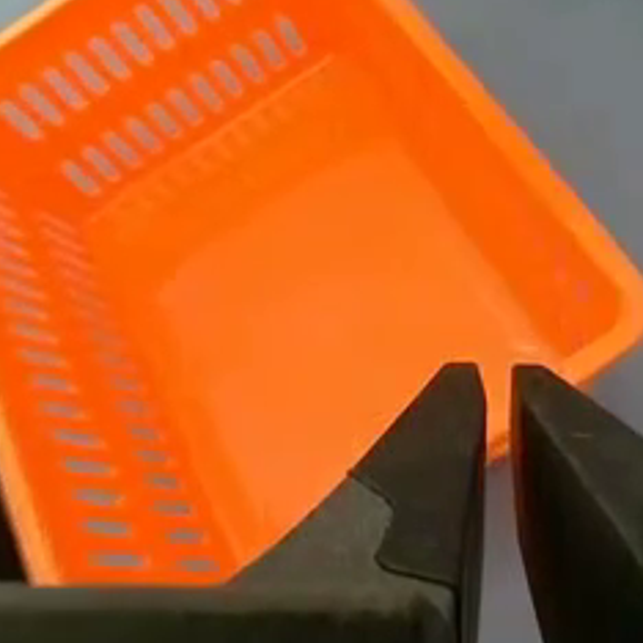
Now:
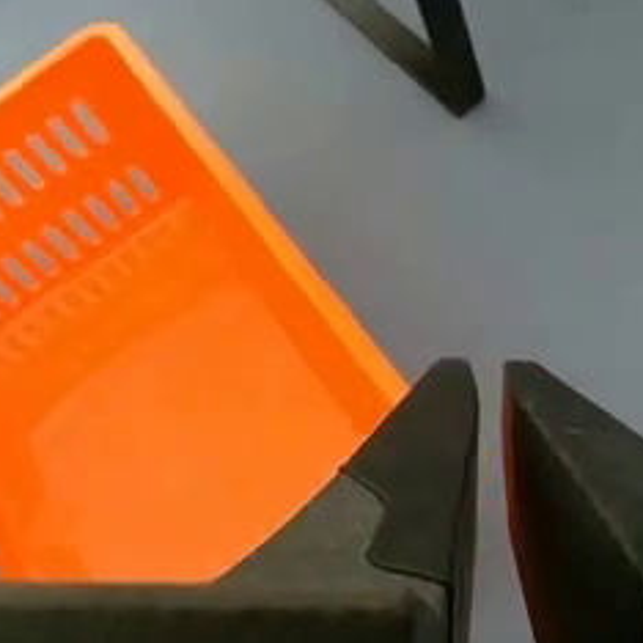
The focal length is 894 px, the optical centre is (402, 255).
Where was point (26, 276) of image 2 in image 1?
[171, 123]
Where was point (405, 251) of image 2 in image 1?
[563, 117]
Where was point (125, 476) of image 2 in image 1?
[269, 326]
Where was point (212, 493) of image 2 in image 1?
[359, 347]
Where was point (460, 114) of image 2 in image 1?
out of view
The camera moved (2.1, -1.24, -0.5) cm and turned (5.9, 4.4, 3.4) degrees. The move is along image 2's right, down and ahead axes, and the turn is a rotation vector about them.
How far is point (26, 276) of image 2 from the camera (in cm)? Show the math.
Same point in image 1: (171, 123)
Lens distortion: small
Corrected for the turn = (171, 123) rotated by (-5.9, -4.4, -3.4) degrees = (94, 230)
Disparity in x = 94 − 26 = 68 px
Pixels from centre = 94 − 402 = -308 px
Depth = (focal length × move right − pixels from centre × move ahead) / disparity = (894 × 2.1 − (-308) × (-0.5)) / 68 = (1877.4 − 154) / 68 = 1723.4 / 68 = 25.3 cm
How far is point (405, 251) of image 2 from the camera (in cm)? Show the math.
Same point in image 1: (563, 117)
Lens distortion: small
Corrected for the turn = (563, 117) rotated by (-5.9, -4.4, -3.4) degrees = (486, 204)
Disparity in x = 486 − 405 = 81 px
Pixels from centre = 486 − 402 = 84 px
Depth = (focal length × move right − pixels from centre × move ahead) / disparity = (894 × 2.1 − 84 × (-0.5)) / 81 = (1877.4 − (-42)) / 81 = 1919.4 / 81 = 23.7 cm
